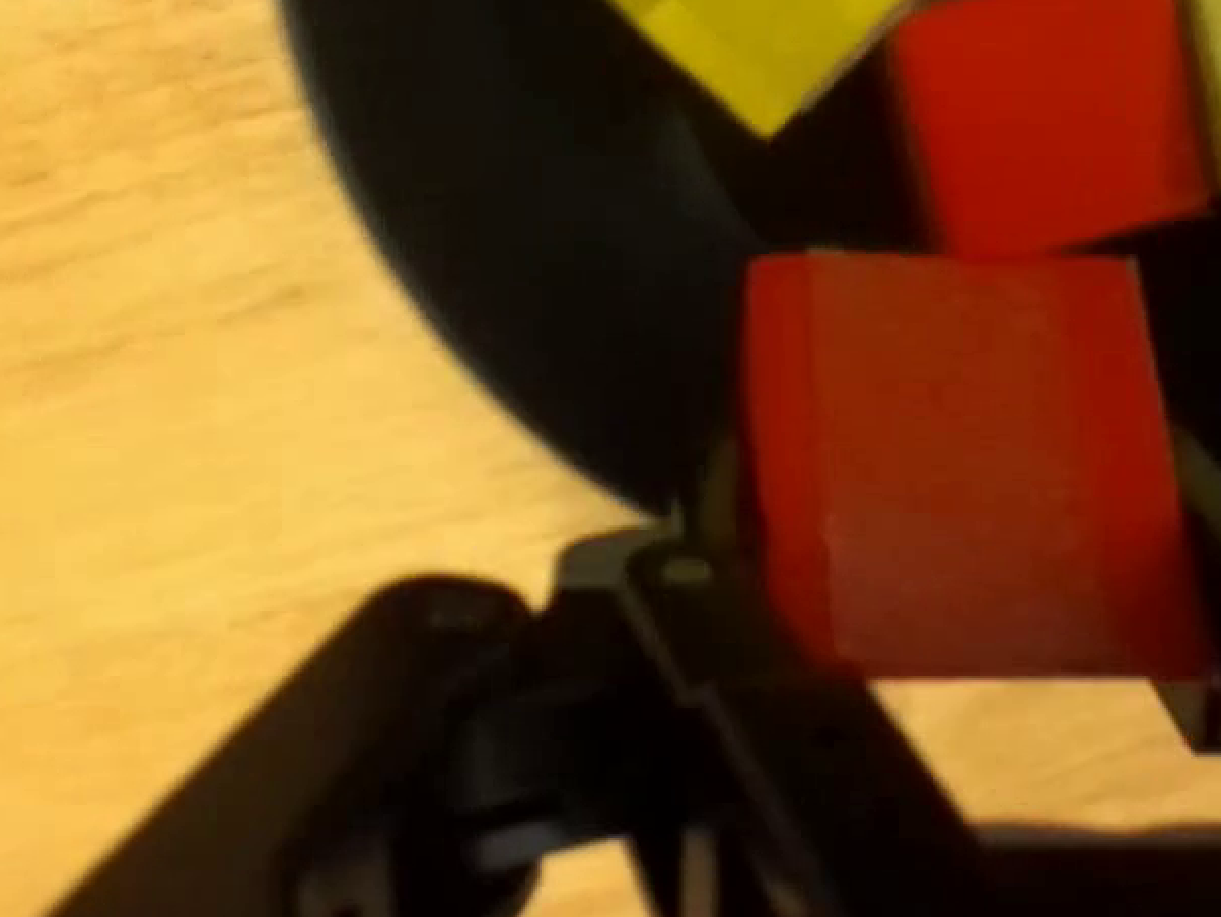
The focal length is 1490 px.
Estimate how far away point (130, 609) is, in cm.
26.4
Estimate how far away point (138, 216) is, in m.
0.236
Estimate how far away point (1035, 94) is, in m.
0.194
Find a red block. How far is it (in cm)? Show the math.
Pixel: (956, 420)
Edges: (751, 465), (1173, 465)
Span in the image = 1173 - 751 = 422 px
Actual span: about 4.2 cm
Distance from the camera = focal length * actual span / span in the image = 1490 * 4.2 / 422 = 14.8 cm
